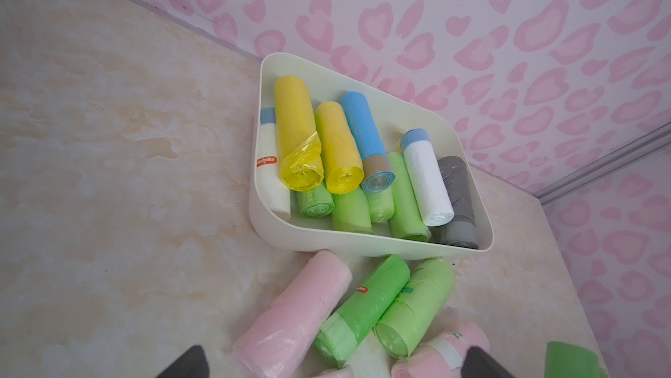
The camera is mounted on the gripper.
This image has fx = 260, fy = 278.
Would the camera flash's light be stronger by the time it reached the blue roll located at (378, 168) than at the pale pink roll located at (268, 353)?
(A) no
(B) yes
(A)
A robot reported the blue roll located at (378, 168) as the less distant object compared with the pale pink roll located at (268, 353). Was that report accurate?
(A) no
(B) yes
(A)
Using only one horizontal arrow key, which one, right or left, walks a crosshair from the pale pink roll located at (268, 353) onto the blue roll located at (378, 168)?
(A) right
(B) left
(A)
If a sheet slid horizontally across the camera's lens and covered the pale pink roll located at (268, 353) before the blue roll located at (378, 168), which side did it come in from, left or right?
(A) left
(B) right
(A)
